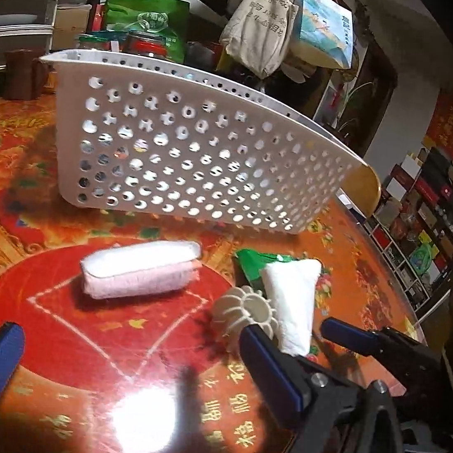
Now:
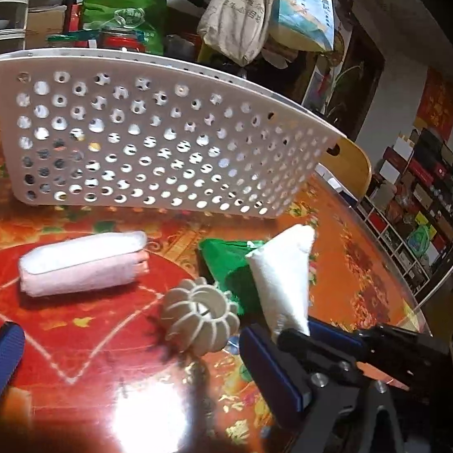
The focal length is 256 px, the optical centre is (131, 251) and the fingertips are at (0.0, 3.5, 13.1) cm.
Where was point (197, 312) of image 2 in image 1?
[247, 316]
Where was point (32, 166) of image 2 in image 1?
[89, 170]
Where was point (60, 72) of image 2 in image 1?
[134, 82]
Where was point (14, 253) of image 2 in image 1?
[65, 254]
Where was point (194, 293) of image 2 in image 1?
[244, 300]
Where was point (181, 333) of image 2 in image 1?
[231, 335]
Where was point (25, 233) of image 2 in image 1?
[74, 235]
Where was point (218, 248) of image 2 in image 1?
[254, 258]
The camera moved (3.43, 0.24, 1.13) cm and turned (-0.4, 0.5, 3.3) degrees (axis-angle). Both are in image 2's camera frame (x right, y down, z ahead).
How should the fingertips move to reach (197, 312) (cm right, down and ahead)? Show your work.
In image 1: (247, 316)
Lens distortion: too large to triangulate
Depth: about 12.1 cm
Right of the camera = (x - centre x) * depth / focal length = (197 - 131) * 12.1 / 256 = 3.1 cm
Down from the camera = (y - centre y) * depth / focal length = (312 - 251) * 12.1 / 256 = 2.9 cm
From the fingertips = (right, down, depth) - fingertips = (3.1, 2.9, 12.1) - (0.0, 3.5, 13.1) = (3.1, -0.6, -1.0) cm
Between the fingers? maybe
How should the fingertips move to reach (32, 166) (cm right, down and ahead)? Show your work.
In image 1: (89, 170)
Lens distortion: too large to triangulate
Depth: about 16.4 cm
Right of the camera: about -7.0 cm
Down from the camera: about -6.0 cm
From the fingertips = (right, down, depth) - fingertips = (-7.0, -6.0, 16.4) - (0.0, 3.5, 13.1) = (-7.0, -9.5, 3.3) cm
Between the fingers? no
